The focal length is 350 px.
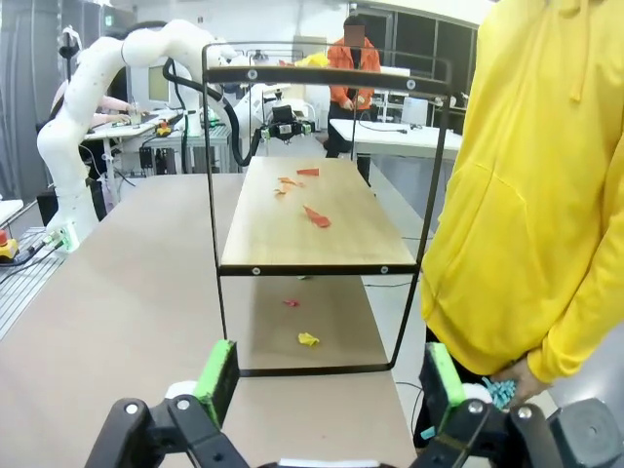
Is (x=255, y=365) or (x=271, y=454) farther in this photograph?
(x=255, y=365)

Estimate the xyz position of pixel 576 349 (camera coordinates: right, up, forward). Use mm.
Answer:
(401, -162, 406)

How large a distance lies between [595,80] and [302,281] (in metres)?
0.556

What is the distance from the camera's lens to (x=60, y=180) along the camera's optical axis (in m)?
0.792

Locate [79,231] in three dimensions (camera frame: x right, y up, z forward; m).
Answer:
(-0.677, 0.032, 0.875)

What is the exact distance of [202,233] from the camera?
29.01 inches

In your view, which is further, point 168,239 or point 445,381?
point 168,239

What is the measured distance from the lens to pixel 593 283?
38.5 cm

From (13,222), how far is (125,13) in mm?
3026

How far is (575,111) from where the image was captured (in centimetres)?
35.5

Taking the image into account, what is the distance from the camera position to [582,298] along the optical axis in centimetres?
40.1

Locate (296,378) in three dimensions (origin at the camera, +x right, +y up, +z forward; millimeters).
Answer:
(-17, -167, 411)

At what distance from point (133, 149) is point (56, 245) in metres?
1.762

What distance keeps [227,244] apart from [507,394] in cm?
51.2

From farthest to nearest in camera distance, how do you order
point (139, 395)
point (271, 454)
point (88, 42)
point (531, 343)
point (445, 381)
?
point (88, 42), point (531, 343), point (139, 395), point (271, 454), point (445, 381)

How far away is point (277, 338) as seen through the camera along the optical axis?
0.471 m

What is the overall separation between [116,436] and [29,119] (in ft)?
15.738

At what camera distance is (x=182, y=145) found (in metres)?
2.178

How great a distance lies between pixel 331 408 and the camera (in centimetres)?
37.3

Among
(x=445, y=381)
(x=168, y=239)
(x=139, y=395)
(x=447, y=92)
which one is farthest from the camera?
(x=168, y=239)

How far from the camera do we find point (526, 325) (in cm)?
46.9

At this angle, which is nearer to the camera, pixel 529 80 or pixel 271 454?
pixel 271 454

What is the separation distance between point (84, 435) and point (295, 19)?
4391mm
